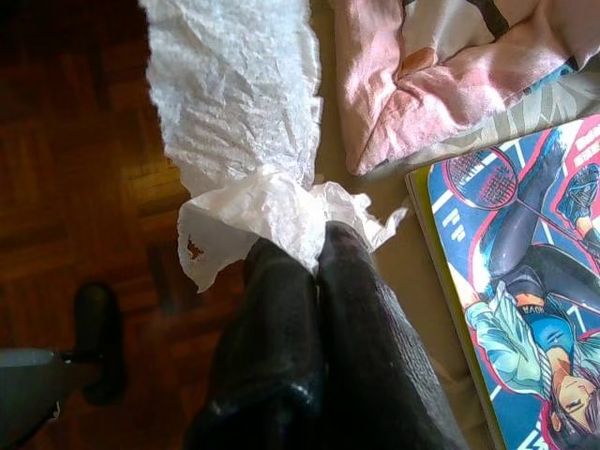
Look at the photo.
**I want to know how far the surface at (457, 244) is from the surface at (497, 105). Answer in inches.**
About 3.7 inches

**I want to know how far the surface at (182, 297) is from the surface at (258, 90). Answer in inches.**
About 25.9 inches

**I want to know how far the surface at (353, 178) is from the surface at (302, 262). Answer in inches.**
About 8.1 inches

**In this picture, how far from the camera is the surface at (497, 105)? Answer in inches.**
About 9.6 inches

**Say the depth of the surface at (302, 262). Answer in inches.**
About 2.7 inches

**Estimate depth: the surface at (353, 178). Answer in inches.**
About 10.5 inches

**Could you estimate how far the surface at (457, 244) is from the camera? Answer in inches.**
About 9.5 inches

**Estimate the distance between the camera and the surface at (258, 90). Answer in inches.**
About 3.6 inches

